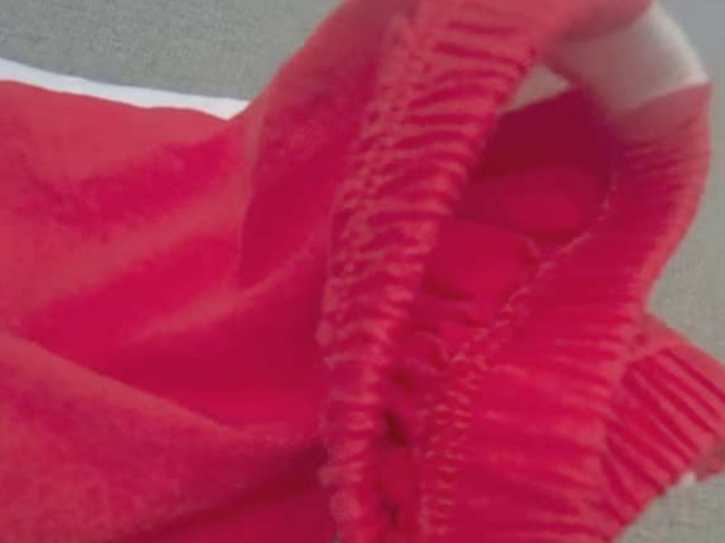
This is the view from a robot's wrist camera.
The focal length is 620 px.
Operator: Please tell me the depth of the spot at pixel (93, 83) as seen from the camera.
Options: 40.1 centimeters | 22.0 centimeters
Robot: 22.0 centimeters
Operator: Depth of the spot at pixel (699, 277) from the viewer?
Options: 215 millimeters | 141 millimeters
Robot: 215 millimeters
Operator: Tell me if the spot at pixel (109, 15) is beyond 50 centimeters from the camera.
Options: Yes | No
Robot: No
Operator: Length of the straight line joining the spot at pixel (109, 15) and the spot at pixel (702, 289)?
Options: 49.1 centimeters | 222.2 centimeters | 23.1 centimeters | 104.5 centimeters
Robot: 23.1 centimeters
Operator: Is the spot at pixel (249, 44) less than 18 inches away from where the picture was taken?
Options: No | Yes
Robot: Yes
